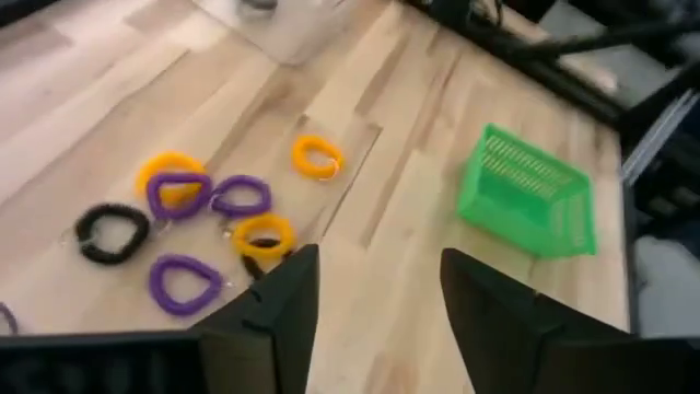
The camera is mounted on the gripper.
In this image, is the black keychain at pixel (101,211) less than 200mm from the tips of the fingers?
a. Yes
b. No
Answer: b
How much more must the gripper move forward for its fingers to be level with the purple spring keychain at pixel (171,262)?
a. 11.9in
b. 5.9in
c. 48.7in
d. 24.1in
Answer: b
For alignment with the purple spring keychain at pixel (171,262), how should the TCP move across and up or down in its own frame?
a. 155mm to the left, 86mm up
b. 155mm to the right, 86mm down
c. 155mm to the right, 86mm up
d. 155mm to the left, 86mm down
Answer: d
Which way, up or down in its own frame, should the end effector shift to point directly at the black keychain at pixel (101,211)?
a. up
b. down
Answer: b
